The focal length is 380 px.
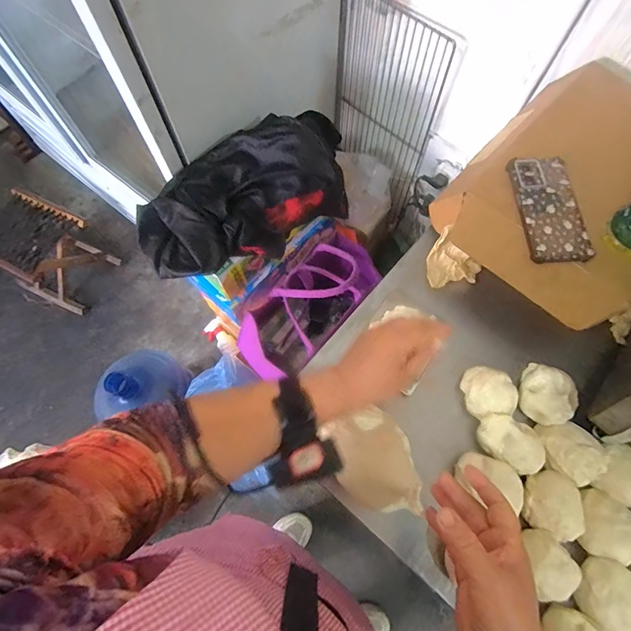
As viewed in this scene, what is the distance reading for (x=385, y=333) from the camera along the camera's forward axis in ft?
1.26

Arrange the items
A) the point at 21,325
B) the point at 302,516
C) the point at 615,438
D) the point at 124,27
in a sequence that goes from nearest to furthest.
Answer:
the point at 615,438, the point at 124,27, the point at 302,516, the point at 21,325

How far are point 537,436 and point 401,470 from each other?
0.18 meters

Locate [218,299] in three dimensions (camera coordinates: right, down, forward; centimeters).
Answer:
(-22.1, -3.6, 86.3)

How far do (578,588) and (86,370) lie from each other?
1.51 m

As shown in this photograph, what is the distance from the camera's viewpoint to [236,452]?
355 millimetres

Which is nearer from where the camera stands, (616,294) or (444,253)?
(616,294)

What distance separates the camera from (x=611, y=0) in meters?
0.59

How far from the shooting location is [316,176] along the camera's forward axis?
75.8 cm

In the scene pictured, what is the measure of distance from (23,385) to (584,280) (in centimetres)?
166.2

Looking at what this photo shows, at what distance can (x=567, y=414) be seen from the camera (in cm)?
48.9

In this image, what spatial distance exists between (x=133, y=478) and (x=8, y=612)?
0.12m

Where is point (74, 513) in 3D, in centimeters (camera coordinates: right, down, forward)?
(-14.3, 11.8, 22.6)

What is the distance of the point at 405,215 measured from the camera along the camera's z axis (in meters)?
1.19

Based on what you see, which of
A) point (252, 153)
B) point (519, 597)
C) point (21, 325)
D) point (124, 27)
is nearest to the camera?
point (519, 597)

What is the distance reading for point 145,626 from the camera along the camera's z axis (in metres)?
0.20

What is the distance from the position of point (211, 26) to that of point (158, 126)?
0.624 feet

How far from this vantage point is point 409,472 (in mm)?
452

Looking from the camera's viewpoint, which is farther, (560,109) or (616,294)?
(560,109)

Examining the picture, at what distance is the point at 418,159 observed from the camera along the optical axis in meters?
1.04

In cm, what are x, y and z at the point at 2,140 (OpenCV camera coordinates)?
(-142.9, -79.9, 173.4)

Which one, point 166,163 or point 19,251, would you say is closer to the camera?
point 166,163

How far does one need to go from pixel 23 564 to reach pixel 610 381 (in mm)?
624
